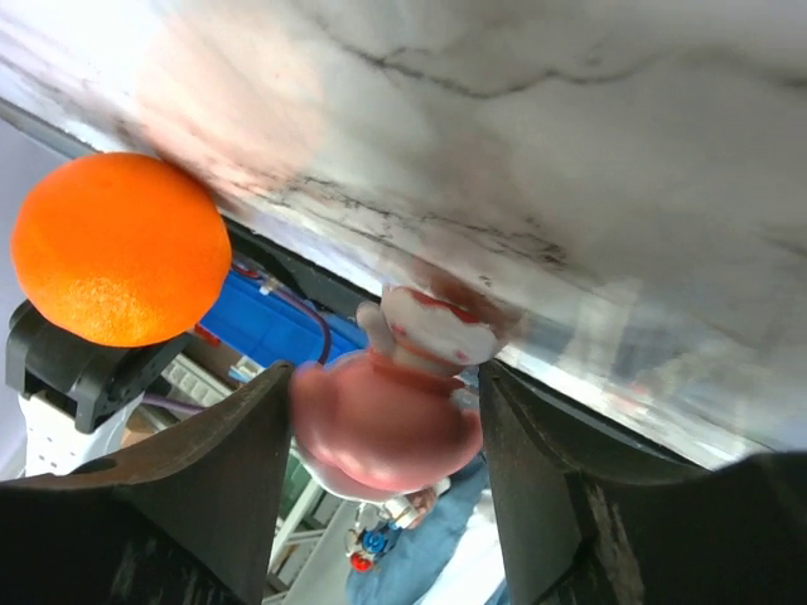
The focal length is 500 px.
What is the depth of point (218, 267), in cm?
19.8
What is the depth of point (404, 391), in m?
0.122
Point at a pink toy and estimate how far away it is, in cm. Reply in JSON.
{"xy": [382, 431], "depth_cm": 11.5}
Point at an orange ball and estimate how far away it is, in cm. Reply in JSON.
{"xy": [121, 255], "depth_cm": 17.0}
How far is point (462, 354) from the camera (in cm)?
12.4
